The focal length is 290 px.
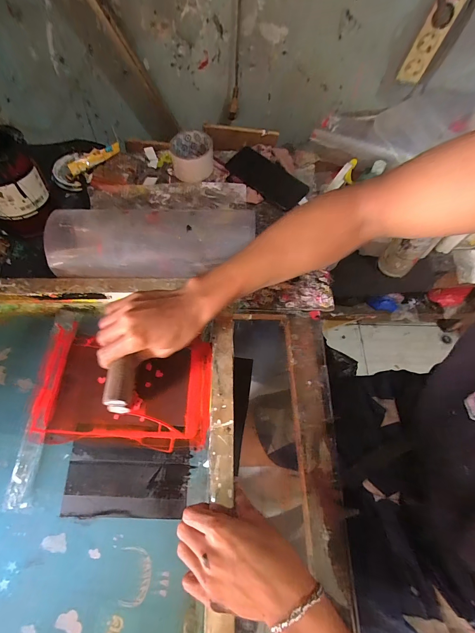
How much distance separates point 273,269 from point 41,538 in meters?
0.43

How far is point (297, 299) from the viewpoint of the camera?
0.49 m

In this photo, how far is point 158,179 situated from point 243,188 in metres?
0.19

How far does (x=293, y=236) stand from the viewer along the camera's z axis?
1.127 feet

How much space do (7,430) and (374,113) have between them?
1.06m

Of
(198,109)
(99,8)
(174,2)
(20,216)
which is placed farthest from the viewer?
(198,109)

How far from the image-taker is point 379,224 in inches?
13.14

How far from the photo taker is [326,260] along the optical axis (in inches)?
14.66

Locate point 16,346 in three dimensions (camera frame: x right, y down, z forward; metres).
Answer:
(-0.348, 0.050, 0.411)

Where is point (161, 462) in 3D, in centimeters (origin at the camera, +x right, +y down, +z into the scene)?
(-10.0, 19.5, 34.9)

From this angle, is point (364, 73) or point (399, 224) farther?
point (364, 73)

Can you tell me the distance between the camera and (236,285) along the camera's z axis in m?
0.34

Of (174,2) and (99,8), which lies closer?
(99,8)

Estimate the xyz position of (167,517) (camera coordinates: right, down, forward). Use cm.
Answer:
(-8.6, 24.9, 32.0)

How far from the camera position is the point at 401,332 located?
1.16 metres

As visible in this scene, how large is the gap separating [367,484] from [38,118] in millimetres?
1198

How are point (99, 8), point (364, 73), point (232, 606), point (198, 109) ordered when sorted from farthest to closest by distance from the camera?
1. point (198, 109)
2. point (364, 73)
3. point (99, 8)
4. point (232, 606)

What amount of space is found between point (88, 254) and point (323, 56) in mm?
735

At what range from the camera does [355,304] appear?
101.6 centimetres

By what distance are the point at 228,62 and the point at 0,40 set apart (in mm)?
558

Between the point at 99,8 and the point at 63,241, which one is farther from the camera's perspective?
the point at 99,8

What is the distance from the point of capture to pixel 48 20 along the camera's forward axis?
0.72 metres

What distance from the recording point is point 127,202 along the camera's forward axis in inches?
22.50
